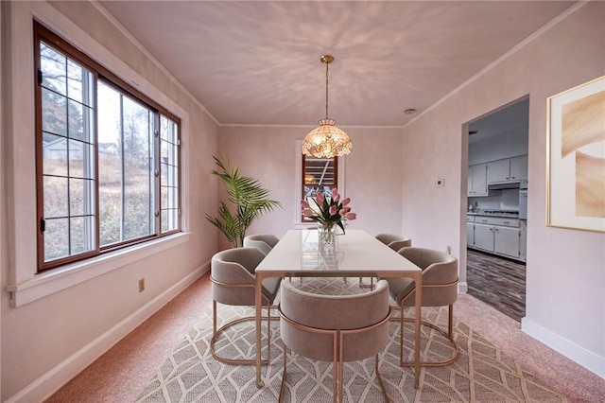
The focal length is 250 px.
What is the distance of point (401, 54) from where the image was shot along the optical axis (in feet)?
7.93

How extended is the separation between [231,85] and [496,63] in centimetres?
294

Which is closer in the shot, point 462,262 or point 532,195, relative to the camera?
point 532,195

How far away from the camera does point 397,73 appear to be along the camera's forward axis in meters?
2.80

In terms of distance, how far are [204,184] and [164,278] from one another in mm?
1649

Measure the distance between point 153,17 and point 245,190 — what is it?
2.41 m

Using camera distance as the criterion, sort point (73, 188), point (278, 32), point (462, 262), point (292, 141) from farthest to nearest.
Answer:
point (292, 141)
point (462, 262)
point (278, 32)
point (73, 188)

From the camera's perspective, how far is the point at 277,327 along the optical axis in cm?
229

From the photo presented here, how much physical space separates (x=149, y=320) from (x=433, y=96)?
433 cm

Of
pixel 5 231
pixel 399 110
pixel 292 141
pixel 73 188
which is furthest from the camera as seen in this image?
pixel 292 141

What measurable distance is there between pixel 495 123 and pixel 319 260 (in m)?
4.76

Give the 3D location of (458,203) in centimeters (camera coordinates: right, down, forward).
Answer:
(202, 3, 324)

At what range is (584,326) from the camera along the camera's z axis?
1.81 metres

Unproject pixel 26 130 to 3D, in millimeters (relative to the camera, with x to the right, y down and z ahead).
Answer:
(-1513, -392, 1374)

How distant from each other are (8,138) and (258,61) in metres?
1.98

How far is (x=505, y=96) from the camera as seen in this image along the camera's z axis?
8.20 ft

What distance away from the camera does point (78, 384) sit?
1.60 m

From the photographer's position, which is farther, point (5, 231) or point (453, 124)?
point (453, 124)

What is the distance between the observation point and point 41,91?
149 cm

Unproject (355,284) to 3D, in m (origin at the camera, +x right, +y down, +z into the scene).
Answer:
(0.72, 1.11, 3.36)

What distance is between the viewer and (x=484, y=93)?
2.78 metres

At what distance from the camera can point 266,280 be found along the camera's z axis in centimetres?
215

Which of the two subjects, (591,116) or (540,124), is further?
(540,124)
